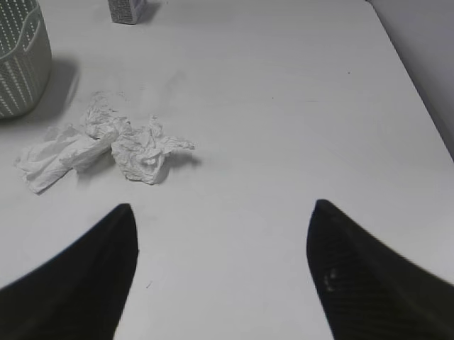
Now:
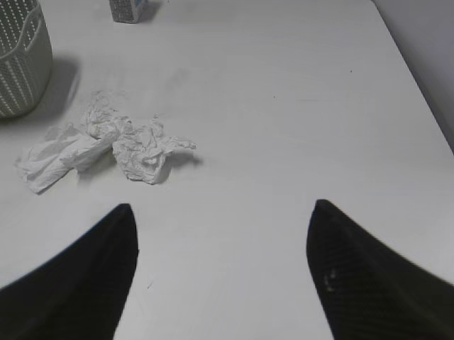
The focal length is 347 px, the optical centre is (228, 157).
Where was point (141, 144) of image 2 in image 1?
[140, 145]
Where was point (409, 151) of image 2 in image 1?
[406, 152]
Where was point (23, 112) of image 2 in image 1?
[22, 113]
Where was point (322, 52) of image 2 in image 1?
[320, 53]
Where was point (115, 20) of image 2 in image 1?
[114, 20]
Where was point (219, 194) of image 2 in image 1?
[218, 194]
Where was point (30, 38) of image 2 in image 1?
[30, 39]
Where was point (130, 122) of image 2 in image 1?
[129, 122]
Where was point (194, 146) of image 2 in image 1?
[193, 147]
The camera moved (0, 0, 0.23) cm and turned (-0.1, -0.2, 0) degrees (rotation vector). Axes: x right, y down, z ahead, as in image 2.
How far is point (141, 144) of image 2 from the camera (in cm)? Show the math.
In image 1: (140, 145)
Lens distortion: small
With the camera's turn undone = (140, 145) rotated by (0.1, 0.2, 0) degrees = (141, 144)
Parallax in x = 141 − 141 = 0 px, too small to triangulate
Depth ≈ 37.3 cm
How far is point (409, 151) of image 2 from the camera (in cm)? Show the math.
In image 1: (406, 152)
Lens distortion: small
With the camera's turn undone = (406, 152) rotated by (0.1, 0.2, 0) degrees = (408, 151)
Parallax in x = 408 − 409 = -1 px, too small to triangulate
Depth ≈ 40.1 cm
